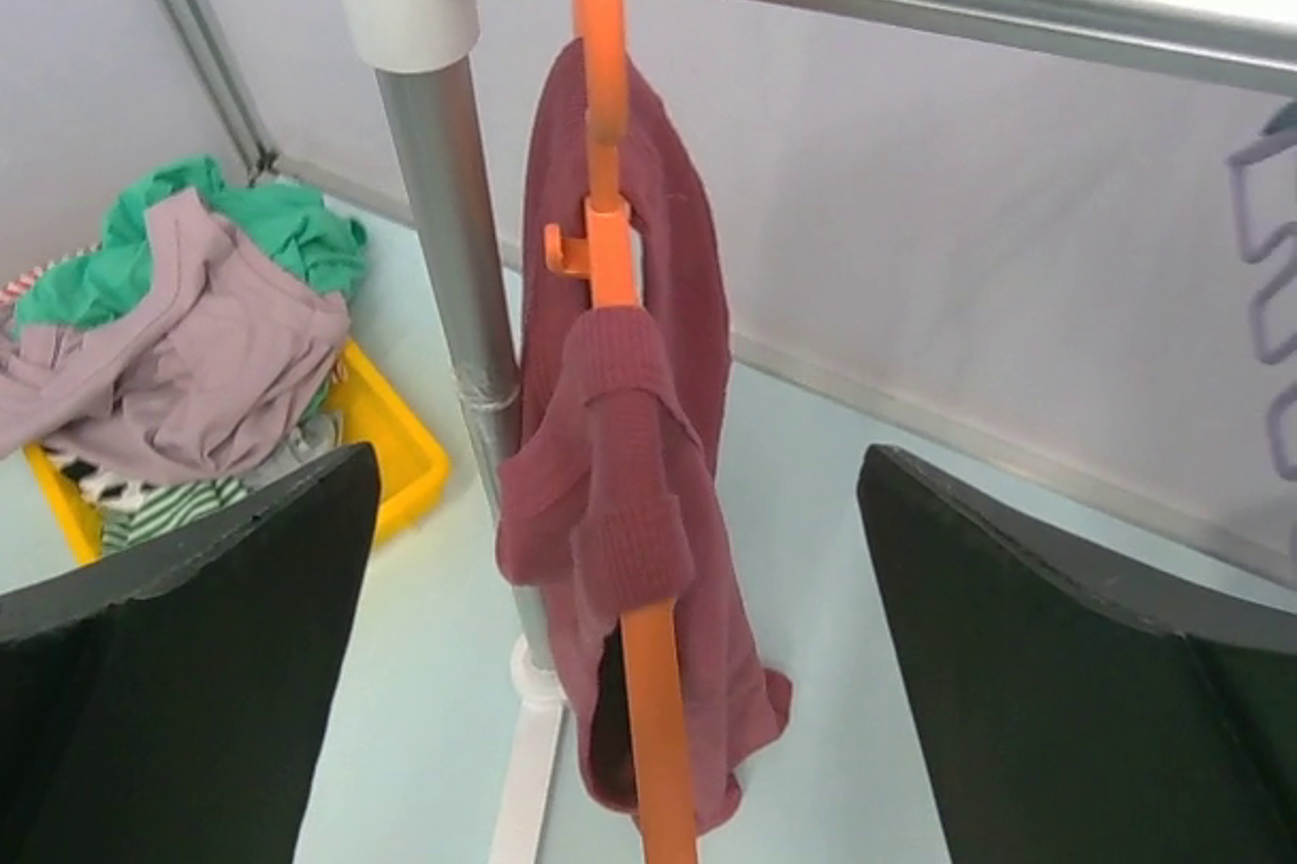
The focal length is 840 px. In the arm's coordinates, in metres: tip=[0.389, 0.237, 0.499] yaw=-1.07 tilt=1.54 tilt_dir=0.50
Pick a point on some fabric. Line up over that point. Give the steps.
Fabric: pixel (611, 519)
Spot straight below the gripper: (621, 530)
Error right in the picture: about -0.002 m
Error up in the picture: about 0.002 m
Picture right, in the arm's axes = (cos(yaw), sin(yaw)) = (cos(-1.07), sin(-1.07)) = (0.480, -0.877)
Picture up, in the arm's axes = (-sin(yaw), cos(yaw)) = (0.877, 0.480)
Move = error right * picture right + error up * picture up = -0.002 * (0.480, -0.877) + 0.002 * (0.877, 0.480) = (0.001, 0.003) m
Target = tip + move = (0.389, 0.237) + (0.001, 0.003) = (0.390, 0.240) m
Length of the move = sqrt(0.001^2 + 0.003^2) = 0.003 m
Lined up before moving (within 0.02 m)? 0.003 < 0.02, so yes
